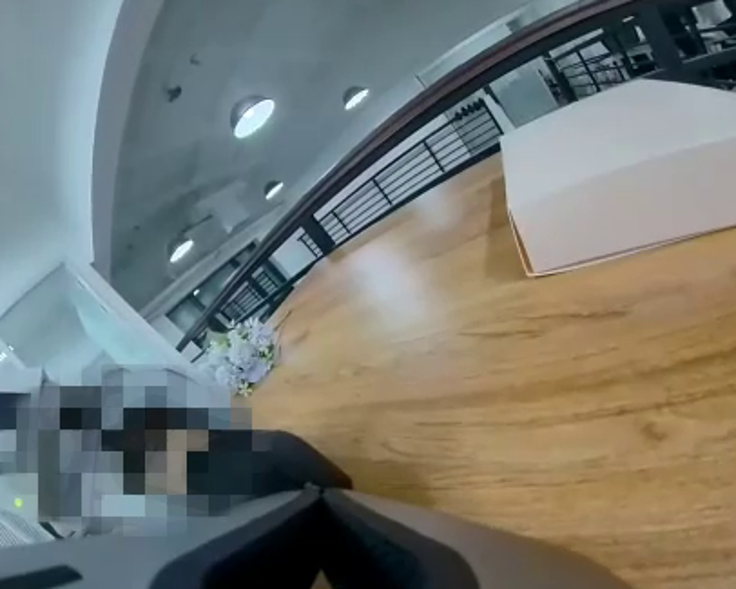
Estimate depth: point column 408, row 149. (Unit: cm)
544.8 cm.
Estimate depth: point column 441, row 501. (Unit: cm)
10.8 cm.
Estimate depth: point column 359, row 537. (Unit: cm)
6.5 cm.
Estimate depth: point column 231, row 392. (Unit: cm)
38.2 cm.
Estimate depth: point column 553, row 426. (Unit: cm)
10.9 cm.
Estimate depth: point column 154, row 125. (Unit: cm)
247.6 cm.
